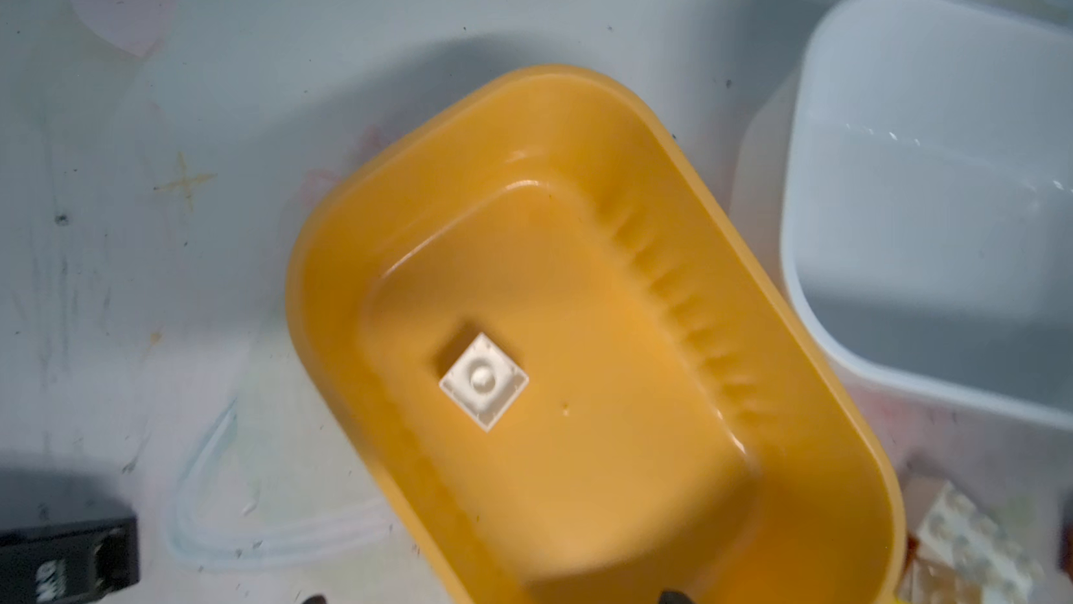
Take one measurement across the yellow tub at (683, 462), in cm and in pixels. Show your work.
Physical size ≈ 16.4 cm
Opposite edges: (416, 540), (781, 300)
Apparent size = √((781 − 416)² + (540 − 300)²) = 437 px
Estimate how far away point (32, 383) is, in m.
0.211
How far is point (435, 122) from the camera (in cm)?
17.0
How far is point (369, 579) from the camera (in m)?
0.214
